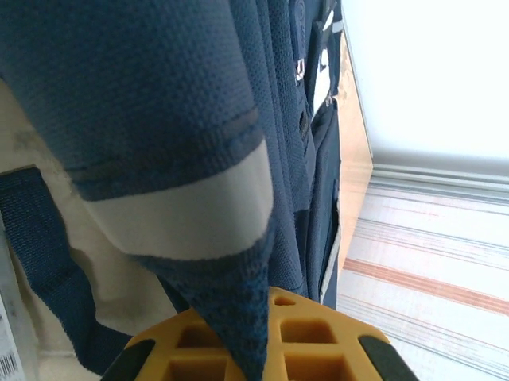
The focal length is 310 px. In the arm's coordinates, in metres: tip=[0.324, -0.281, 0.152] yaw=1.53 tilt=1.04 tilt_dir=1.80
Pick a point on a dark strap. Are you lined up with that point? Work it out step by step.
Dark strap: at (40, 245)
Where the gripper would land if lowered vertically: (40, 222)
Offset right in the picture: about -0.003 m
Offset up in the picture: about -0.011 m
Picture right, in the arm's axes = (cos(yaw), sin(yaw)) = (cos(1.53), sin(1.53)) = (0.041, 0.999)
Picture up, in the arm's axes = (-sin(yaw), cos(yaw)) = (-0.999, 0.041)
Move = offset right * picture right + offset up * picture up = -0.003 * (0.041, 0.999) + (-0.011) * (-0.999, 0.041) = (0.011, -0.003) m
Goal = tip + move = (0.324, -0.281) + (0.011, -0.003) = (0.335, -0.284) m
Distance to move = sqrt(0.011^2 + (-0.003)^2) = 0.011 m
Lined up (within 0.02 m)? 0.011 < 0.02, so yes
